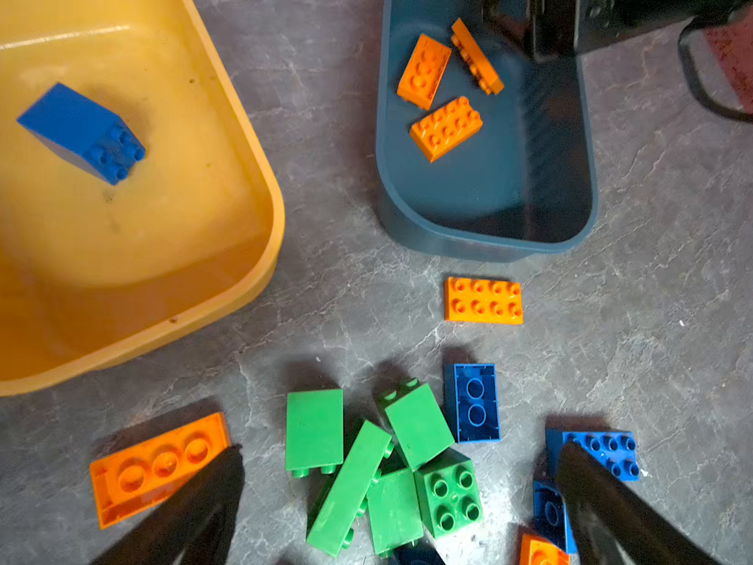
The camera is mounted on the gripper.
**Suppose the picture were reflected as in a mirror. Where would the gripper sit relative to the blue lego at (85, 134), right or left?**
left

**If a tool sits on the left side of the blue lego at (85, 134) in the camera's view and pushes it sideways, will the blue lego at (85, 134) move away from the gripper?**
no

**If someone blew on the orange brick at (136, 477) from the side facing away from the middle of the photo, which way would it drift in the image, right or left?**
right

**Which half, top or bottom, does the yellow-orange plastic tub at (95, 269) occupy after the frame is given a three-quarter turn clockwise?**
bottom

